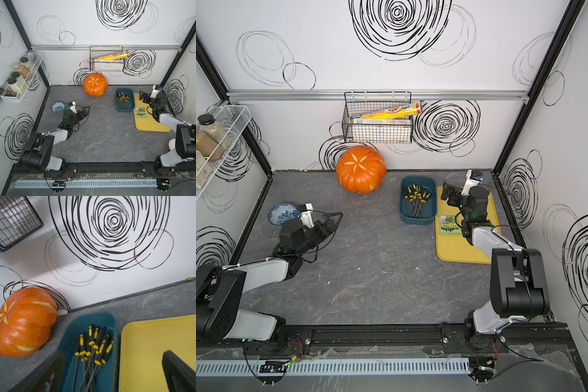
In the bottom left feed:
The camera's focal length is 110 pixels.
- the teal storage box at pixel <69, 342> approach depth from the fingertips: 173 millimeters
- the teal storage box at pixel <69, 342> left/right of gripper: left
